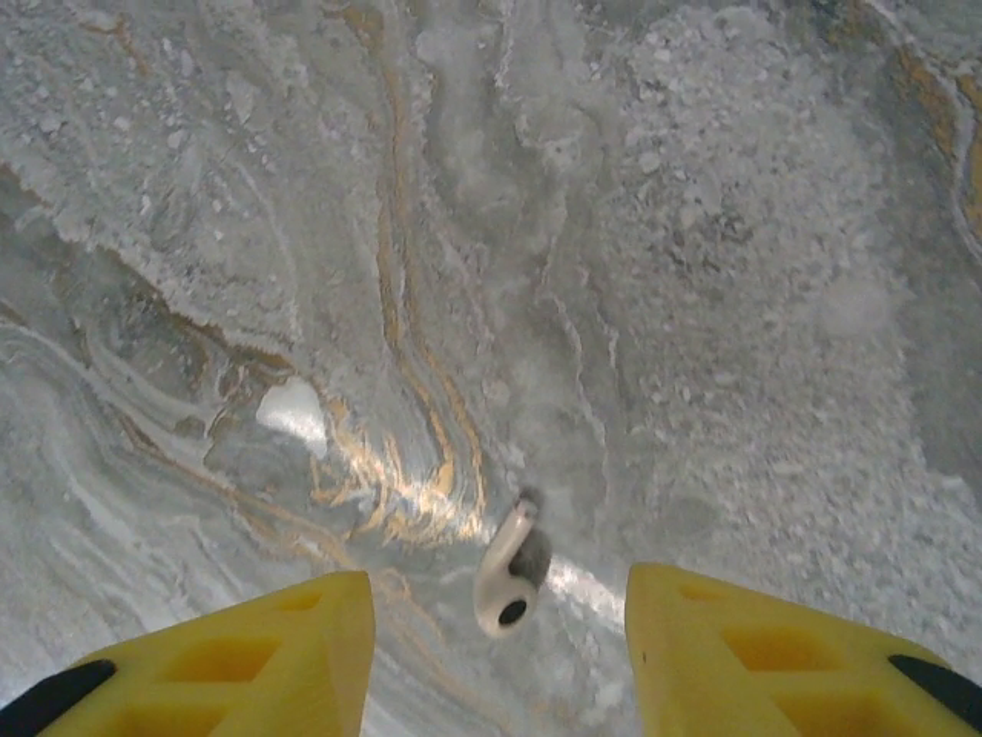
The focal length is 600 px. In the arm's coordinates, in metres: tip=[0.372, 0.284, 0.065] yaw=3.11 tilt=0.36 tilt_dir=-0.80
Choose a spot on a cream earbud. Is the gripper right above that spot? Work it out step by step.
Cream earbud: pixel (507, 573)
Spot straight below the gripper: (552, 484)
Error right in the picture: about -0.011 m
Error up in the picture: about -0.025 m
Picture right, in the arm's axes = (cos(yaw), sin(yaw)) = (cos(3.11), sin(3.11)) = (-1.000, 0.032)
Picture up, in the arm's axes = (-sin(yaw), cos(yaw)) = (-0.032, -1.000)
Move = error right * picture right + error up * picture up = -0.011 * (-1.000, 0.032) + (-0.025) * (-0.032, -1.000) = (0.012, 0.025) m
Target = tip + move = (0.372, 0.284) + (0.012, 0.025) = (0.384, 0.309) m
Distance to move = sqrt(0.012^2 + 0.025^2) = 0.028 m
Lined up (within 0.02 m)? 0.028 >= 0.02, so no
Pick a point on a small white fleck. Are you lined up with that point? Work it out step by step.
Small white fleck: pixel (293, 412)
Spot straight below the gripper: (552, 484)
Error right in the picture: about -0.066 m
Error up in the picture: about 0.014 m
Picture right, in the arm's axes = (cos(yaw), sin(yaw)) = (cos(3.11), sin(3.11)) = (-1.000, 0.032)
Picture up, in the arm's axes = (-sin(yaw), cos(yaw)) = (-0.032, -1.000)
Move = error right * picture right + error up * picture up = -0.066 * (-1.000, 0.032) + 0.014 * (-0.032, -1.000) = (0.066, -0.016) m
Target = tip + move = (0.372, 0.284) + (0.066, -0.016) = (0.438, 0.268) m
Distance to move = sqrt(0.066^2 + (-0.016)^2) = 0.068 m
Lined up (within 0.02 m)? 0.068 >= 0.02, so no
